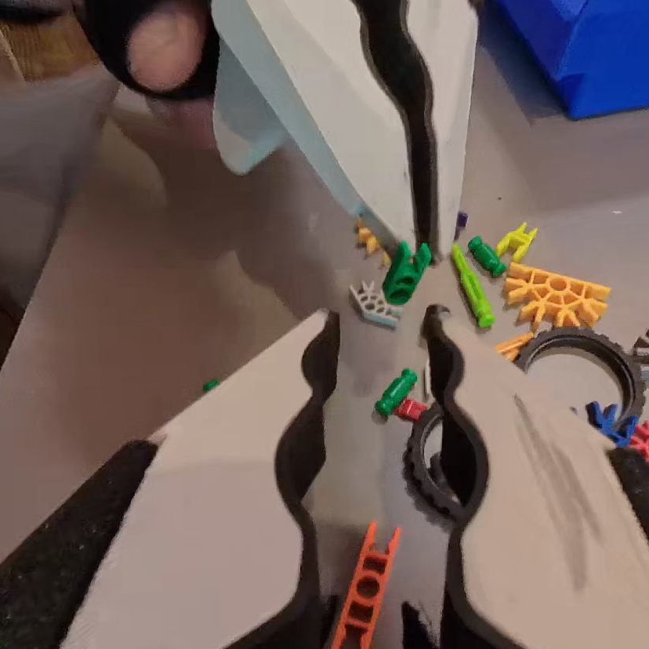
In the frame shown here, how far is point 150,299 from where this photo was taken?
0.787ft

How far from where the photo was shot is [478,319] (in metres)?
0.223

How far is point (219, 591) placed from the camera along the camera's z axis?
7.1 centimetres

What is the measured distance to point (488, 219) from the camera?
0.255 metres

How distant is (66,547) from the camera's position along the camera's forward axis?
0.259 ft

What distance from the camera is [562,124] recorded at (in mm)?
286

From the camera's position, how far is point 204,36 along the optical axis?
0.523 feet
